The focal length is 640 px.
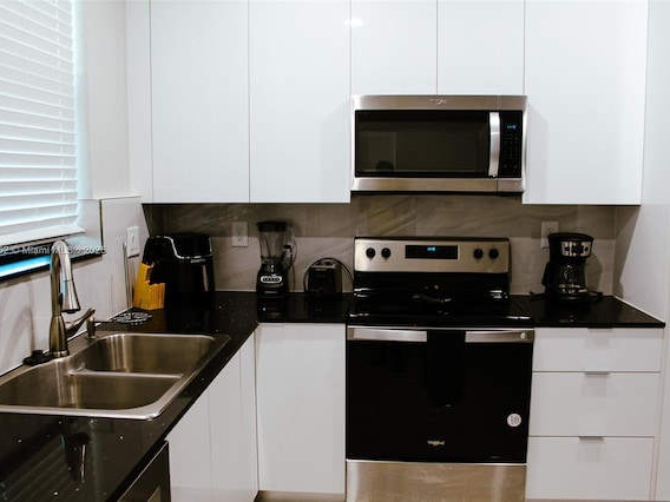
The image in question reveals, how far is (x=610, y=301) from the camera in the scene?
2.83m

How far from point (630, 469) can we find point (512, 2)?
1.91 m

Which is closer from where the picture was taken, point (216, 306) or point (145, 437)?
point (145, 437)

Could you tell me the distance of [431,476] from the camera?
252 cm

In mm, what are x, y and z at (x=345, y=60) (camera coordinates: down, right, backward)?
(-775, 41, -2588)

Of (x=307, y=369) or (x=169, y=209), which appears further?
(x=169, y=209)

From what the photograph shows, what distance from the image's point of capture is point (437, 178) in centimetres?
255

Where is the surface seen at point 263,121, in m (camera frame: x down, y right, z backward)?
(-0.54, -0.30, -2.63)

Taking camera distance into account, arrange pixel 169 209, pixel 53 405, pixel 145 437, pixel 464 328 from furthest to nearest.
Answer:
1. pixel 169 209
2. pixel 464 328
3. pixel 53 405
4. pixel 145 437

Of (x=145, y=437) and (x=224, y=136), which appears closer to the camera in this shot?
(x=145, y=437)

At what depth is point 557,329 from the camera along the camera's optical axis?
2.46m

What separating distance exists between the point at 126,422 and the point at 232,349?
0.65m

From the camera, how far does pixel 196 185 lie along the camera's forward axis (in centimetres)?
268

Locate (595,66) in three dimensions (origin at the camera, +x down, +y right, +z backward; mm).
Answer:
(-740, 1043, -2555)

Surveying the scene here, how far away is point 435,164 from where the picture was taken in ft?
8.37

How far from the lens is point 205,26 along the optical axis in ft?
8.57

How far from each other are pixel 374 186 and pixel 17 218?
4.26 ft

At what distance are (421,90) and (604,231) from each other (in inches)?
43.7

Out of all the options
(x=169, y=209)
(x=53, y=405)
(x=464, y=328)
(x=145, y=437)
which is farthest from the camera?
(x=169, y=209)

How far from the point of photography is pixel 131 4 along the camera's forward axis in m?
2.62

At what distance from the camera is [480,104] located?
2.50 meters

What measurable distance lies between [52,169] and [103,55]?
561 millimetres

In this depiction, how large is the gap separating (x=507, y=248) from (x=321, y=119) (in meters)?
1.02
